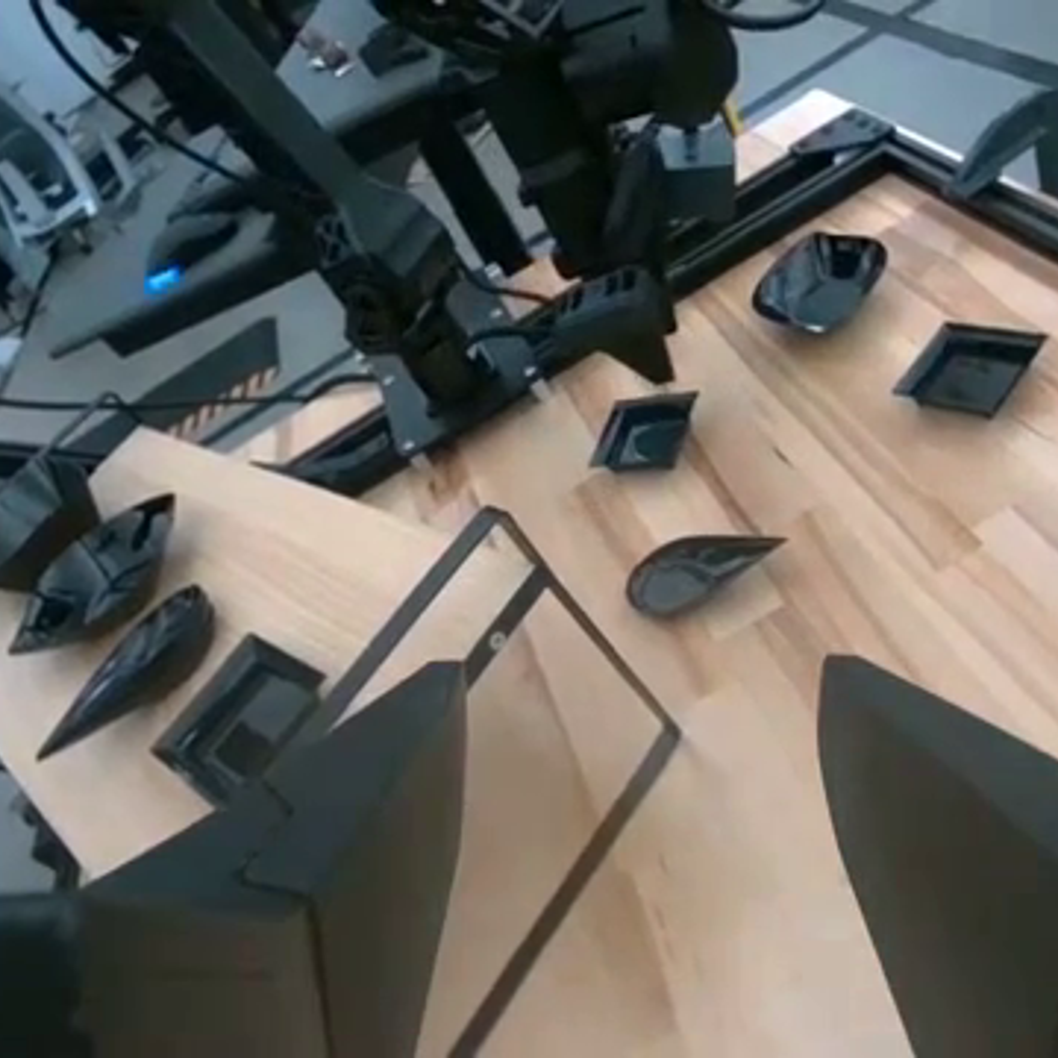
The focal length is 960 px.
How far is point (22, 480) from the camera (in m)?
0.57
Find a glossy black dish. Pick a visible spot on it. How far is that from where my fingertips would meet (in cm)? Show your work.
Where the fingertips would meet: pixel (652, 698), depth: about 10.9 cm
Glossy black dish: pixel (92, 589), depth: about 48.3 cm
Forward = object depth - fingertip depth = 48.3 - 10.9 = 37.4 cm
Right of the fingertips: about -24.8 cm
Down from the fingertips: about 0.9 cm
Total distance = sqrt(forward^2 + right^2 + down^2) = sqrt(37.4^2 + (-24.8)^2 + 0.9^2) = 44.9 cm
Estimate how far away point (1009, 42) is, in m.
2.40
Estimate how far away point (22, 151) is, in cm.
359.5
